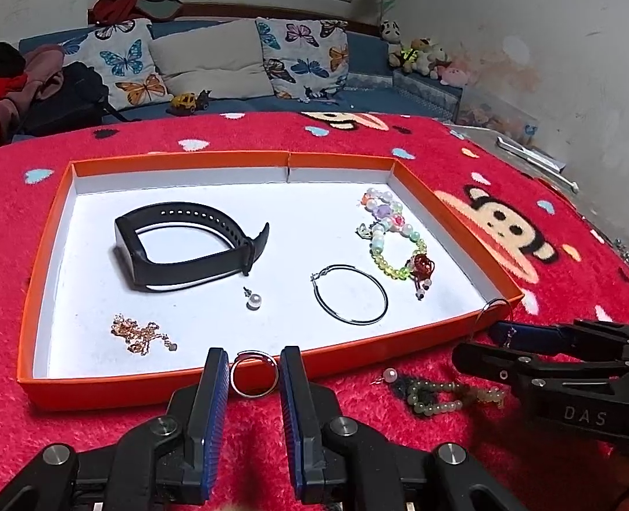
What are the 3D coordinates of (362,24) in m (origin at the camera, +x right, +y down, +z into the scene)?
(0.414, -1.664, 2.197)

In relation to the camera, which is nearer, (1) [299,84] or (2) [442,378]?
(2) [442,378]

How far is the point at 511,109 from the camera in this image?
170.5 cm

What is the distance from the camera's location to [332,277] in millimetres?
236

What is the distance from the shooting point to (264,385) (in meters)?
0.158

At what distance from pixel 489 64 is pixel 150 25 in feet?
6.275

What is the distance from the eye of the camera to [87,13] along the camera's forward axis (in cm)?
121.7

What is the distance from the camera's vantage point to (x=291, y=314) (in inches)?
8.01

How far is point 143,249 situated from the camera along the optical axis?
0.180m

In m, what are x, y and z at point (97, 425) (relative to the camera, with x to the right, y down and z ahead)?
(-0.095, 0.078, 0.125)

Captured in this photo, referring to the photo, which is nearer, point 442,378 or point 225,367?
point 225,367

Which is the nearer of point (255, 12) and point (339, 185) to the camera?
point (339, 185)

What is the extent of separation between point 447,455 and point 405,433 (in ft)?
0.337

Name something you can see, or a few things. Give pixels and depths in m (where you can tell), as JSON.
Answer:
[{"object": "gold chain", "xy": [140, 334]}, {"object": "pearl stud", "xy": [254, 302], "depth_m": 0.199}, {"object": "bead bracelet", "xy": [395, 238]}, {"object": "orange tray", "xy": [163, 386]}, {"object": "small silver ring", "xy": [253, 373]}, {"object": "loose pearl", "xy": [390, 375], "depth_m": 0.182}]

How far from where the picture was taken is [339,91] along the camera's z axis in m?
1.960

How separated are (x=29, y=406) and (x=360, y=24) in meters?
2.746

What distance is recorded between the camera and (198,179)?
278mm

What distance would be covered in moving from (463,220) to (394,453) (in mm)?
324
